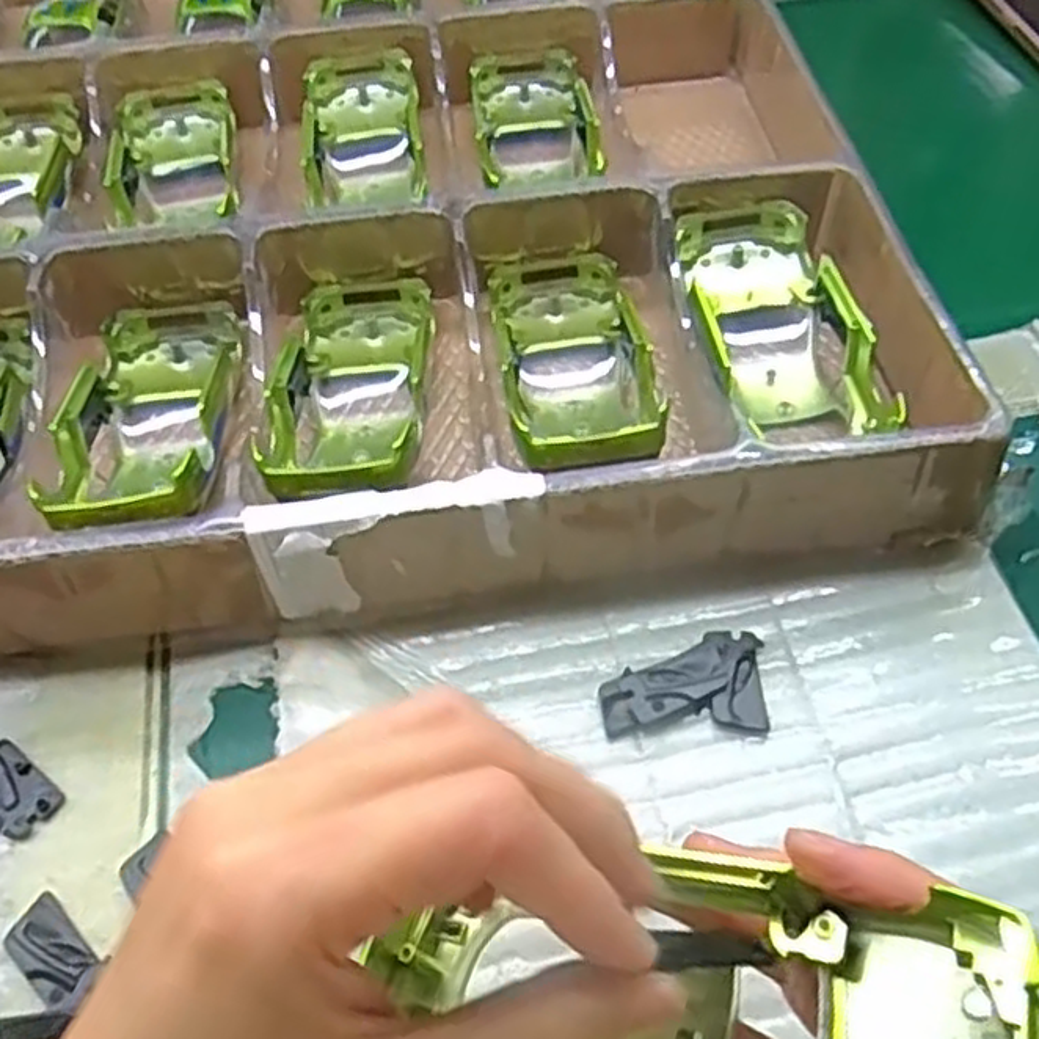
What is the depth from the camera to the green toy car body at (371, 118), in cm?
47.7
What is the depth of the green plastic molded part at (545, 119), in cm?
48.8
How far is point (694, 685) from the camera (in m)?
0.313
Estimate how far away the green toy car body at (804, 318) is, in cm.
38.1
